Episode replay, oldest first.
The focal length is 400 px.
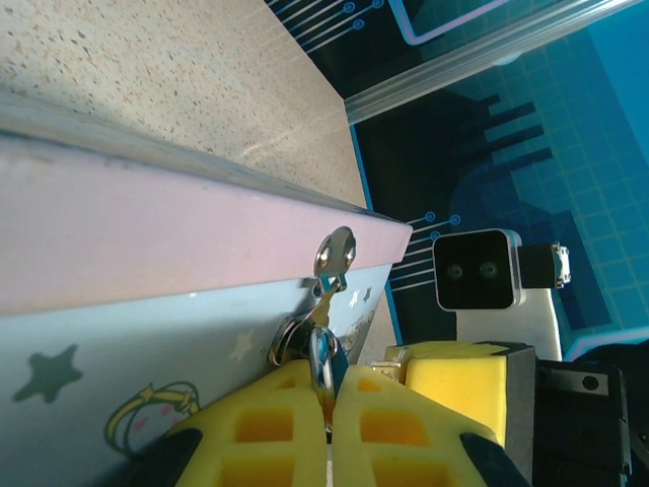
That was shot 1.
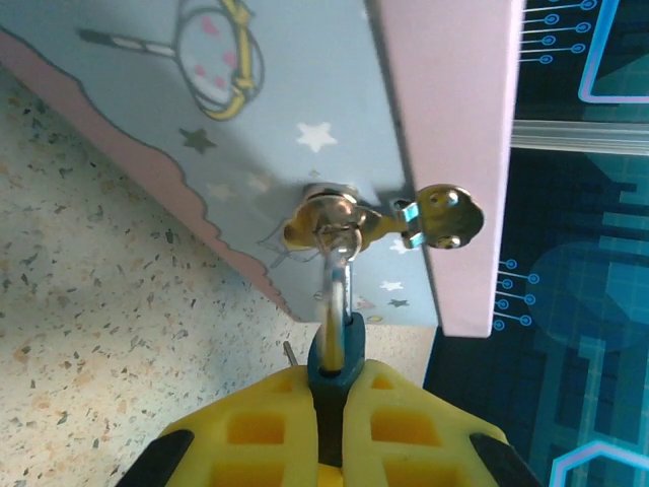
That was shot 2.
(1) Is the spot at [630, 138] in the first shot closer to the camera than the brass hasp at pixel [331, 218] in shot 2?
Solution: no
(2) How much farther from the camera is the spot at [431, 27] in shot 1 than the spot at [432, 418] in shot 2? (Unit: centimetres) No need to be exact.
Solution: 57
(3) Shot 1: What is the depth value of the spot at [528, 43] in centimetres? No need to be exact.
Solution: 66
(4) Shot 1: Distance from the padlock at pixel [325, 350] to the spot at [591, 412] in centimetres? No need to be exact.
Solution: 15
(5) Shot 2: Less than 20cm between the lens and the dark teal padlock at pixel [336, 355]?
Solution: yes
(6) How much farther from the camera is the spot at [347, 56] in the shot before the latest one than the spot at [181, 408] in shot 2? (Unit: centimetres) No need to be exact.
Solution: 51
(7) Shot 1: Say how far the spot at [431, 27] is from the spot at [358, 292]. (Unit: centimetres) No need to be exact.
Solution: 65
